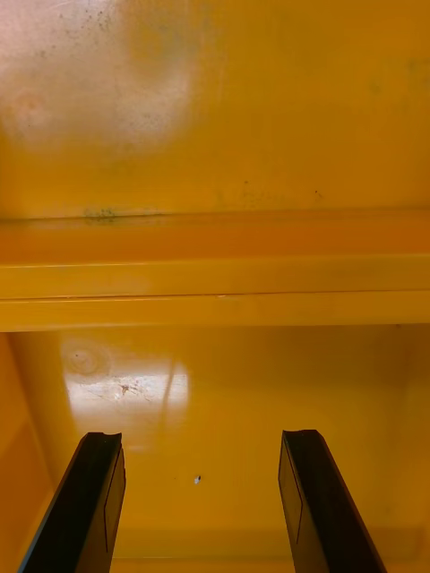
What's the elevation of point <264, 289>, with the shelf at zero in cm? 6.5 cm.
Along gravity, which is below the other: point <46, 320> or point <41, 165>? Point <41, 165>.
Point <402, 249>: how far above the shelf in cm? 6.0 cm.
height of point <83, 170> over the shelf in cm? 0.0 cm.
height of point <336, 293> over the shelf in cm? 6.5 cm.
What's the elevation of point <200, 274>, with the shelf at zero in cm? 6.4 cm.
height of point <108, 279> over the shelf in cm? 6.5 cm.
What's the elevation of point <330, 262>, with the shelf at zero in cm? 6.5 cm.
